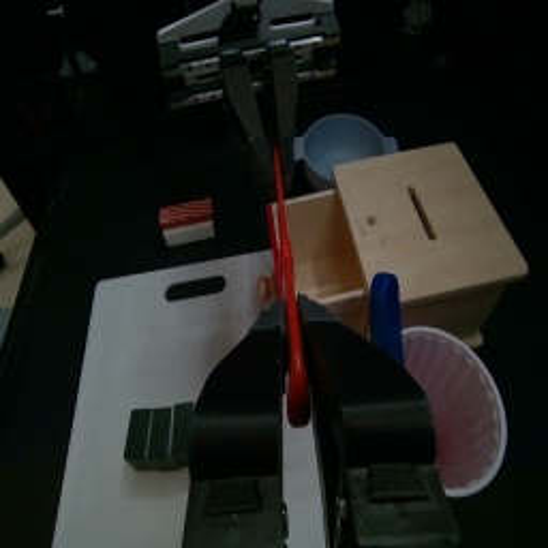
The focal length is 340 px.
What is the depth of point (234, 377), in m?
0.082
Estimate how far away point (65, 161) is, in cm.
58.9
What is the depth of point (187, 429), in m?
0.323
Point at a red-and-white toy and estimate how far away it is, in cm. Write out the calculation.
Position in the image: (189, 219)
Endpoints: (162, 227), (212, 217)
Span in pixels = √((212 - 162)² + (227 - 217)²) = 51 px
Real span ≈ 7.2 cm
Distance = focal length × real span / span in pixels = 340 × 7.2 / 51 = 48.0 cm
